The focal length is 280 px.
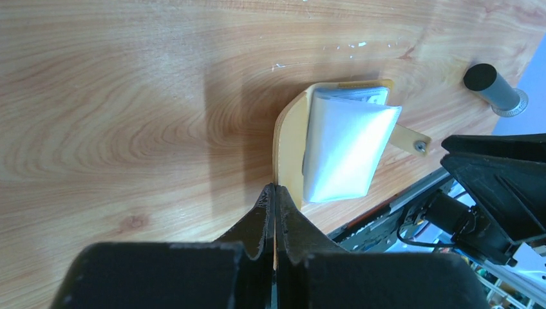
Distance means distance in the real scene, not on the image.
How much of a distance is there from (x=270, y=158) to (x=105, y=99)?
11.2 centimetres

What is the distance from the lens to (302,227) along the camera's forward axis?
89mm

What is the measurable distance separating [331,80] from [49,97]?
0.545 ft

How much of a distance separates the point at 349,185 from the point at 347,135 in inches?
1.85

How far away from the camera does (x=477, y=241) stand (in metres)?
0.446

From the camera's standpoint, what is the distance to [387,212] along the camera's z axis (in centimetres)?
43.3

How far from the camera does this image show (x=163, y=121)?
141mm

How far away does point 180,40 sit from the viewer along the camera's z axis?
0.422 ft

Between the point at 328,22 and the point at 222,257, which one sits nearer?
the point at 222,257

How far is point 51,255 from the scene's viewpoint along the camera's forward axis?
13.6cm

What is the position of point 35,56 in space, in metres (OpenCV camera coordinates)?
(-0.088, -0.037, 0.100)

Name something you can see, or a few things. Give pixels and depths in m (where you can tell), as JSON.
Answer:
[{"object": "cover", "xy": [291, 151]}, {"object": "black rod", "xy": [492, 87], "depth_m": 0.360}]

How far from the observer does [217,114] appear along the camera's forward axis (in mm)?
160

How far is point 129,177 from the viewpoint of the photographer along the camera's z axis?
143 millimetres

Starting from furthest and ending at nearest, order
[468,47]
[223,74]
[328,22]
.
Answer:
[468,47] > [328,22] > [223,74]

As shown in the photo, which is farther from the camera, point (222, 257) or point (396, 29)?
point (396, 29)

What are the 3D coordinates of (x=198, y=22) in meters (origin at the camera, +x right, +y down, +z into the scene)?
(-0.037, -0.063, 0.130)

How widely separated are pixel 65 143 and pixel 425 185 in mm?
519
